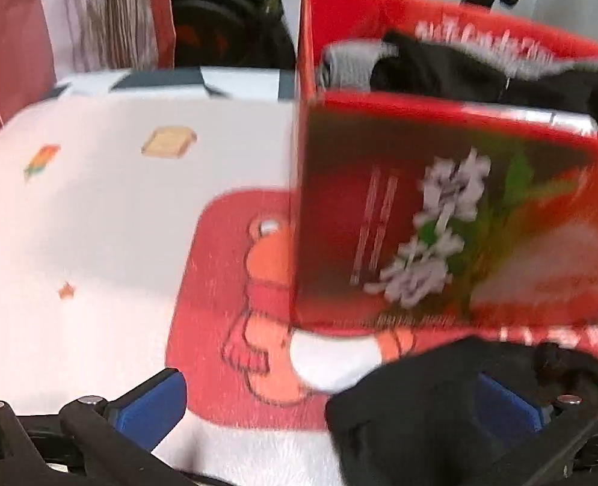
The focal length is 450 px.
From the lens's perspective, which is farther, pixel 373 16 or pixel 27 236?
pixel 373 16

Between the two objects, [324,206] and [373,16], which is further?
[373,16]

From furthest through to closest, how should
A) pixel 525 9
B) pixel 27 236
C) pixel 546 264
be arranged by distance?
1. pixel 525 9
2. pixel 27 236
3. pixel 546 264

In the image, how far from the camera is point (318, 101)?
0.148m

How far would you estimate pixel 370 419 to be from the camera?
0.186 metres

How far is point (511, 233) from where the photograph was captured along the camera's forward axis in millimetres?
187

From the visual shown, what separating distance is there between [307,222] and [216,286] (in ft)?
0.302

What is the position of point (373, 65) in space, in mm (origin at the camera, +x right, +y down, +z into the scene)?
(47, -118, 280)

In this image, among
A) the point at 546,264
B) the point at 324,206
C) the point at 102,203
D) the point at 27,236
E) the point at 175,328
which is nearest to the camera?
the point at 324,206

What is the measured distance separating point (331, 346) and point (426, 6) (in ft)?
0.903

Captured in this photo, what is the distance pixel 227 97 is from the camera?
0.442 meters

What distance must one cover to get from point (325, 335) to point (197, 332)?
2.67 inches

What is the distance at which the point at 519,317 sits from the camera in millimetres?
230

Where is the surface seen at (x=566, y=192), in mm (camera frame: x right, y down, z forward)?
(115, -24, 170)

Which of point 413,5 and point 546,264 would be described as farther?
point 413,5

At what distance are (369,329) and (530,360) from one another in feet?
0.298

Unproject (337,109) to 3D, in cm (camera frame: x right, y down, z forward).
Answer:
(1.3, -4.6, 15.0)

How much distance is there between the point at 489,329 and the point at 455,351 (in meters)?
0.034

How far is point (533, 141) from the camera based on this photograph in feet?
0.505

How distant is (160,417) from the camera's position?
12.2cm

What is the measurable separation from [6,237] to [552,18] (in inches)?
48.86

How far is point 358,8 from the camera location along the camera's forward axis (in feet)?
1.056

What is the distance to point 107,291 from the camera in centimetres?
24.5
